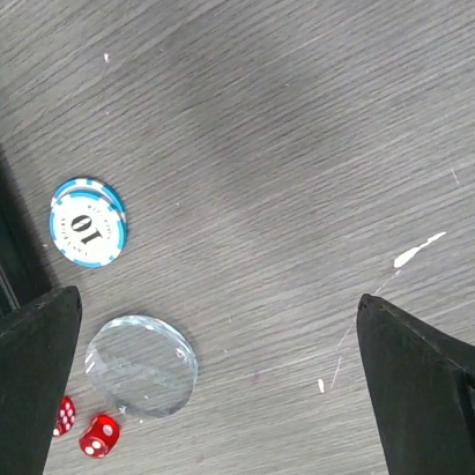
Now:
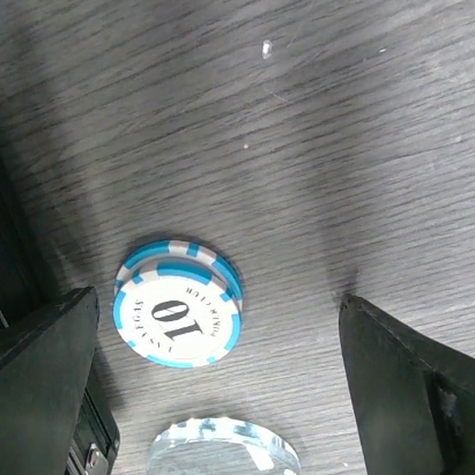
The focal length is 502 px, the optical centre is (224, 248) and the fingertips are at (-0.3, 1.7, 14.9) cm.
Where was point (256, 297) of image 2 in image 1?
[133, 213]
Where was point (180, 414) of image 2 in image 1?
[106, 314]
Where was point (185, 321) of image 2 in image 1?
[91, 230]
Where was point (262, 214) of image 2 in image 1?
[125, 154]
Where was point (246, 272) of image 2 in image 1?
[124, 194]
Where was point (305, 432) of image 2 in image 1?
[190, 323]
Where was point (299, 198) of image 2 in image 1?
[142, 141]
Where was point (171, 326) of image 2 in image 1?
[83, 234]
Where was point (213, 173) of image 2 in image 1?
[93, 132]
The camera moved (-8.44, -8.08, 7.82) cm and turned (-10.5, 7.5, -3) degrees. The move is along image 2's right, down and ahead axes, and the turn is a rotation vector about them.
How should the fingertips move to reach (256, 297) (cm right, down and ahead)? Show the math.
In image 1: (133, 213)
Lens distortion: small
With the camera's turn undone = (133, 213) rotated by (10.5, -7.5, 3) degrees = (63, 108)
Disparity in x = 63 - 256 = -193 px
Pixels from centre = 63 - 224 = -161 px
Depth = (focal length × move right - pixels from centre × move ahead) / disparity = (502 × (-8.44) - (-161) × 7.82) / (-193) = (-4236.88 - (-1259.02)) / (-193) = -2977.86 / (-193) = 15.4 cm
Right of the camera = (x - centre x) × depth / focal length = (256 - 224) × 15.4 / 502 = 1.0 cm
Down from the camera = (y - centre y) × depth / focal length = (297 - 248) × 15.4 / 502 = 1.5 cm
From the fingertips = (right, down, depth) - fingertips = (1.0, 1.5, 15.4) - (-0.3, 1.7, 14.9) = (1.3, -0.2, 0.5) cm
If I closed now, would that point be between the fingertips? yes
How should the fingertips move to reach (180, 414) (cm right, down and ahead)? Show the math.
In image 1: (106, 314)
Lens distortion: small
With the camera's turn undone = (106, 314) rotated by (10.5, -7.5, 3) degrees = (34, 214)
Disparity in y = 214 - 414 = -200 px
Pixels from centre = 214 - 248 = -34 px
Depth = (focal length × move down - pixels from centre × move ahead) / disparity = (502 × (-8.08) - (-34) × 7.82) / (-200) = (-4056.16 - (-265.88)) / (-200) = -3790.28 / (-200) = 19.0 cm
Right of the camera = (x - centre x) × depth / focal length = (180 - 224) × 19.0 / 502 = -1.7 cm
Down from the camera = (y - centre y) × depth / focal length = (414 - 248) × 19.0 / 502 = 6.3 cm
From the fingertips = (right, down, depth) - fingertips = (-1.7, 6.3, 19.0) - (-0.3, 1.7, 14.9) = (-1.4, 4.6, 4.1) cm
If I closed now, would that point be between the fingertips? no
